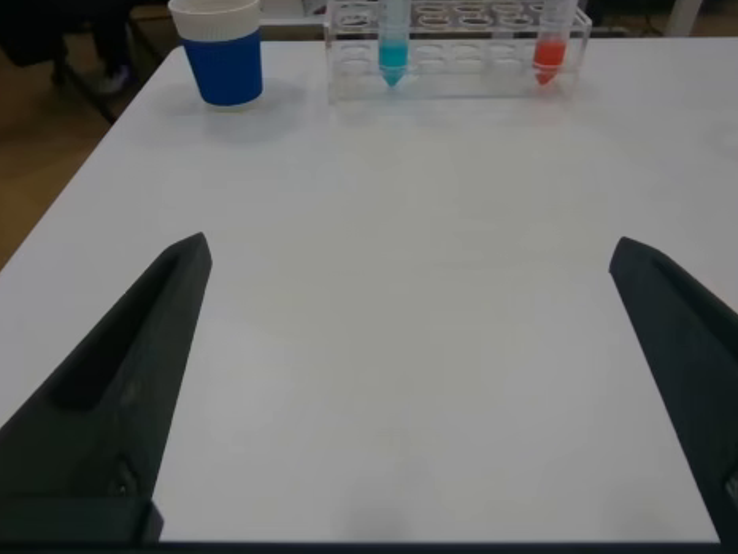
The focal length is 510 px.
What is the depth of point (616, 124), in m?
0.461
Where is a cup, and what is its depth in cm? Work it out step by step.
Pixel: (222, 62)
Edge pixels: (186, 49), (259, 46)
Size in the image = √((259 - 186)² + (49 - 46)²) = 73 px
Real size ≈ 6.2 cm
Depth = focal length × real size / size in the image = 510 × 6.2 / 73 = 43.3 cm
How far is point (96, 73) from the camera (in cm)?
230.7
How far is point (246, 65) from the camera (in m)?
0.456
